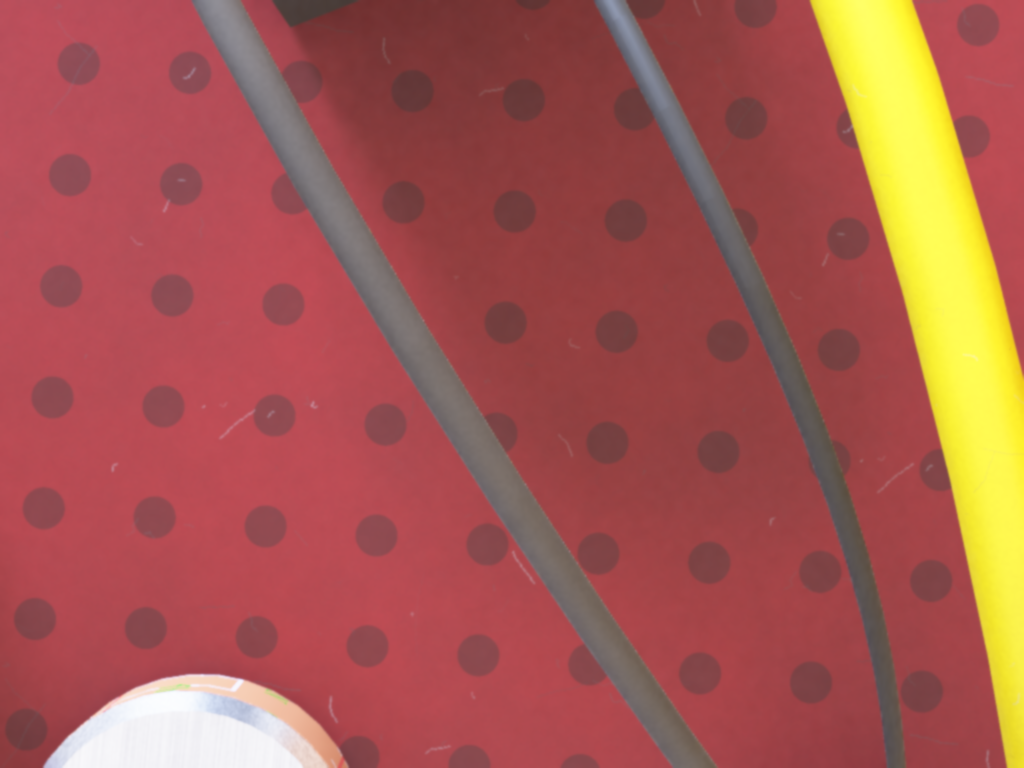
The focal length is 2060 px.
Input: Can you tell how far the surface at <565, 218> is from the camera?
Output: The camera is 53.9 cm from the surface at <565, 218>.
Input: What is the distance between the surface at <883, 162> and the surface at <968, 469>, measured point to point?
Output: About 4.1 cm, straight-line.
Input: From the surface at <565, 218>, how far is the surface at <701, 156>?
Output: 27.9 cm
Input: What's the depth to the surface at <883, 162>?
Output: 26.3 cm, roughly.
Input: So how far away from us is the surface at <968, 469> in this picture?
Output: 26.5 cm from the camera.
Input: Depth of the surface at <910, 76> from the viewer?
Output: It's about 26.1 cm away.
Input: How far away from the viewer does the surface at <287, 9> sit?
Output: Its depth is about 51.2 cm.
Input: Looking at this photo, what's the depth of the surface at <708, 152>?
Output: The surface at <708, 152> sits about 53.9 cm away.
